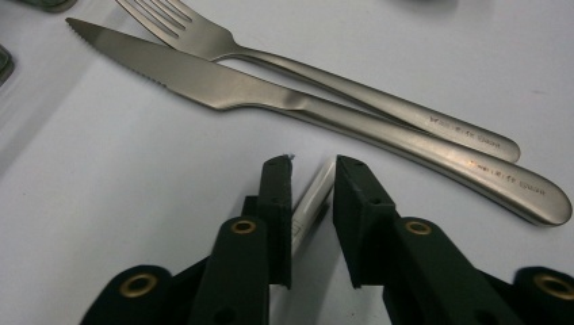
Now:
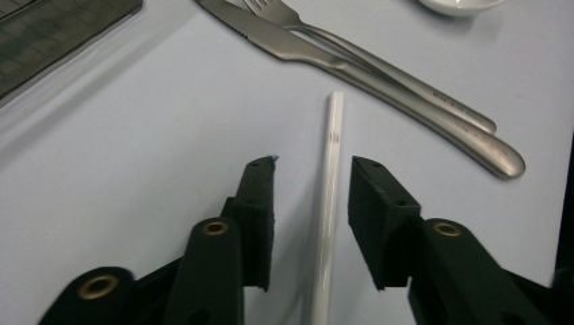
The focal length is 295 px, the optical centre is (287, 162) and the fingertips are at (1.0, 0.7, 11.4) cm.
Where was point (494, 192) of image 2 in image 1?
[532, 243]
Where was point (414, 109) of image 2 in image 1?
[411, 148]
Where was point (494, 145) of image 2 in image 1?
[525, 181]
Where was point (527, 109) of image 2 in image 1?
[551, 109]
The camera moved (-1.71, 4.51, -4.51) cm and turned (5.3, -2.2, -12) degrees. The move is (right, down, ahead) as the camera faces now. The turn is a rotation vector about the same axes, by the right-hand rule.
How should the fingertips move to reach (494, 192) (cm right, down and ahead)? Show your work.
Match in image 1: (532, 243)
Lens distortion: small
With the camera's turn undone = (532, 243) rotated by (-5.3, 2.2, 12) degrees = (535, 331)
Parallax in y = 331 - 192 = 139 px
Pixels from centre = 331 - 162 = 169 px
Depth = (focal length * move down - pixels from centre * move ahead) / parallax = (295 * 4.51 - 169 * (-4.51)) / 139 = (1330.45 - (-762.19)) / 139 = 2092.64 / 139 = 15.1 cm
Right of the camera ~ 10.8 cm
Down from the camera ~ 1.6 cm
Offset = (right, down, depth) - fingertips = (10.8, 1.6, 15.1) - (1.0, 0.7, 11.4) = (9.8, 0.9, 3.7) cm
Would closing now pinch that exact spot? no
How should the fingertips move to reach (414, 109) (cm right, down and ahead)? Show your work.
Match in image 1: (411, 148)
Lens distortion: small
With the camera's turn undone = (411, 148) rotated by (-5.3, 2.2, 12) degrees = (422, 203)
Parallax in y = 203 - 109 = 94 px
Pixels from centre = 203 - 162 = 41 px
Depth = (focal length * move down - pixels from centre * move ahead) / parallax = (295 * 4.51 - 41 * (-4.51)) / 94 = (1330.45 - (-184.91)) / 94 = 1515.36 / 94 = 16.1 cm
Right of the camera ~ 7.1 cm
Down from the camera ~ -3.0 cm
Offset = (right, down, depth) - fingertips = (7.1, -3.0, 16.1) - (1.0, 0.7, 11.4) = (6.1, -3.7, 4.7) cm
Would closing now pinch that exact spot? no
